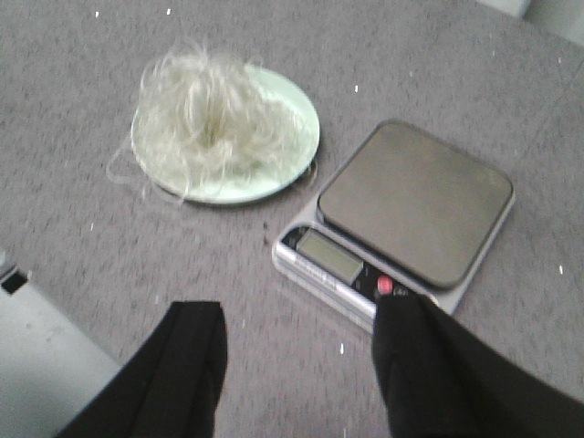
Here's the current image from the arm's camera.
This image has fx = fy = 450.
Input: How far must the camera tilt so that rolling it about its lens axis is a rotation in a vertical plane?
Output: 59 degrees
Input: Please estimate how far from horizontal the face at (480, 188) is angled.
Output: 1 degree
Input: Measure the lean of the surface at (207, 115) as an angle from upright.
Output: 25 degrees
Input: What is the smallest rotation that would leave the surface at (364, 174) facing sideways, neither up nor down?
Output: 89 degrees
